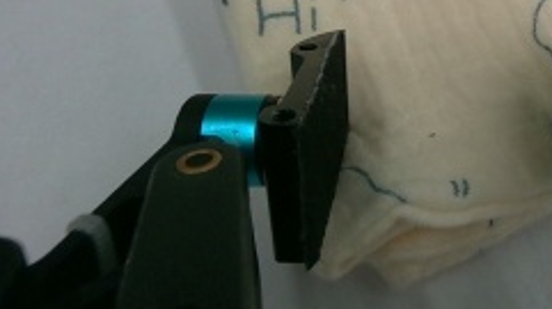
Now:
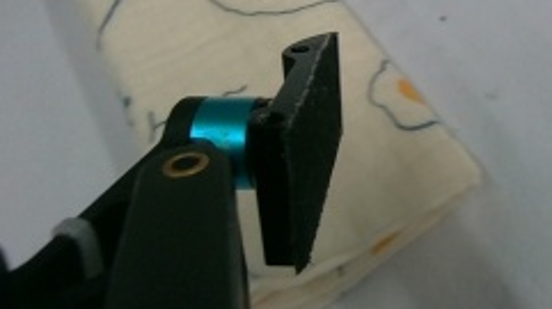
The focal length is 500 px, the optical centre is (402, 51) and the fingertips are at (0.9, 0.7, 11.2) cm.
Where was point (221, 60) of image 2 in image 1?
out of view
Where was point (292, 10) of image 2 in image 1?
out of view
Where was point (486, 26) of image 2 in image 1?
out of view
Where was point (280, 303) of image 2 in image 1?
[416, 247]
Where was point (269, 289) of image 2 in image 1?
[412, 222]
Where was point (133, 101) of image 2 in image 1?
out of view
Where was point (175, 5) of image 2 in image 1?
out of view
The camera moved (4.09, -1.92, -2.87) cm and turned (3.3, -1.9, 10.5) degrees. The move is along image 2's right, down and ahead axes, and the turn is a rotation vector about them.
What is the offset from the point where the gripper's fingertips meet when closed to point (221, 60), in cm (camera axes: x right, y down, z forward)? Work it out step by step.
In image 1: out of view, so can't triangulate
Depth by eye ≈ 14.9 cm
Right of the camera = (x - centre x) × depth / focal length = (221 - 402) × 14.9 / 500 = -5.4 cm
Down from the camera = (y - centre y) × depth / focal length = (60 - 51) × 14.9 / 500 = 0.3 cm
From the fingertips = (right, down, depth) - fingertips = (-5.4, 0.3, 14.9) - (0.9, 0.7, 11.2) = (-6.3, -0.4, 3.7) cm
Between the fingers? no
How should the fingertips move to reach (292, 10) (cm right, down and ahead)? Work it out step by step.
In image 1: out of view, so can't triangulate
Depth by eye ≈ 15.5 cm
Right of the camera = (x - centre x) × depth / focal length = (292 - 402) × 15.5 / 500 = -3.4 cm
Down from the camera = (y - centre y) × depth / focal length = (10 - 51) × 15.5 / 500 = -1.3 cm
From the fingertips = (right, down, depth) - fingertips = (-3.4, -1.3, 15.5) - (0.9, 0.7, 11.2) = (-4.3, -2.0, 4.3) cm
Between the fingers? no
